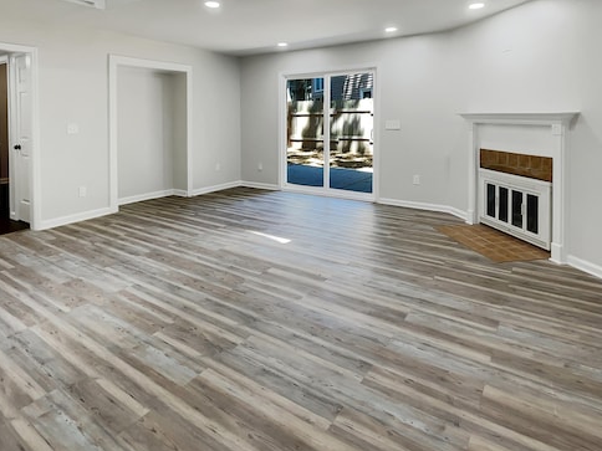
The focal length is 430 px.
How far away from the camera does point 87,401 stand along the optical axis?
1.98 m

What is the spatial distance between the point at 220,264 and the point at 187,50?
440cm

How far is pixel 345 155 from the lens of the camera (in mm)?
7230

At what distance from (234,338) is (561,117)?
3301 mm

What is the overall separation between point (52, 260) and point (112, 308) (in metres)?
1.44

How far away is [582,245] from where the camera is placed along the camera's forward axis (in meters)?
3.74

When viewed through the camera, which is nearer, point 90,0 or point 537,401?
point 537,401

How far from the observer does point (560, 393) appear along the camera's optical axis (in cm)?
208

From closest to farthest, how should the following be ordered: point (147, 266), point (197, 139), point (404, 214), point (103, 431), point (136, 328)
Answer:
point (103, 431)
point (136, 328)
point (147, 266)
point (404, 214)
point (197, 139)

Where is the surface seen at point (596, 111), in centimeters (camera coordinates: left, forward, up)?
(-239, 351, 93)

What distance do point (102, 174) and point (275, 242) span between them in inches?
111

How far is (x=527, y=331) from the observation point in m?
2.68

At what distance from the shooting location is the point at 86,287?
3.32 meters

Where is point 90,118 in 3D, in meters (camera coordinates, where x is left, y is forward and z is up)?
(2.72, 5.47, 1.38)

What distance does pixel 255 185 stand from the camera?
809 cm

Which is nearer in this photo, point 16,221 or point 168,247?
point 168,247

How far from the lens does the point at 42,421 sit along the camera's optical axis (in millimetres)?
1841

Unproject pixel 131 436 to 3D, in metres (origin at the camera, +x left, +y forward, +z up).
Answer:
(0.67, 1.77, -0.83)

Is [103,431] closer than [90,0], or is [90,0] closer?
[103,431]

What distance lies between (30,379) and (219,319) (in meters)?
1.04

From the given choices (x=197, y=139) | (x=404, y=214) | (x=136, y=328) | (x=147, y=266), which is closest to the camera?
(x=136, y=328)

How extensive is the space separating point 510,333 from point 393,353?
77 centimetres

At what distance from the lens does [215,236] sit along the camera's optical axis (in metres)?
4.76
